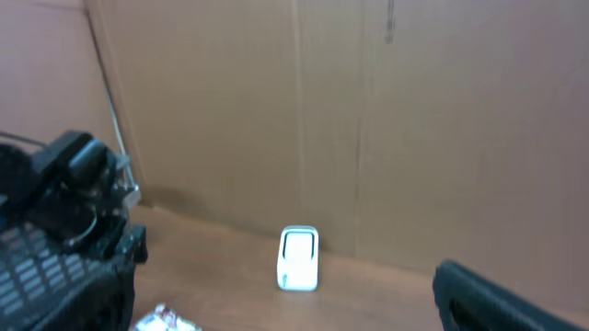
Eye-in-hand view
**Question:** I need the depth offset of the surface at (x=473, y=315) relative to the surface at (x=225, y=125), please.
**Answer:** -72.1 centimeters

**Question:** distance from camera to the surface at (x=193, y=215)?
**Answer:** 101.6 centimeters

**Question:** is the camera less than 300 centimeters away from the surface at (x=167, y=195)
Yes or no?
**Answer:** yes

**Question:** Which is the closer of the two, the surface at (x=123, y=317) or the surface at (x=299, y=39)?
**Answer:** the surface at (x=123, y=317)

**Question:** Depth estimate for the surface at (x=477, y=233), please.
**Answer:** 60.7 centimeters

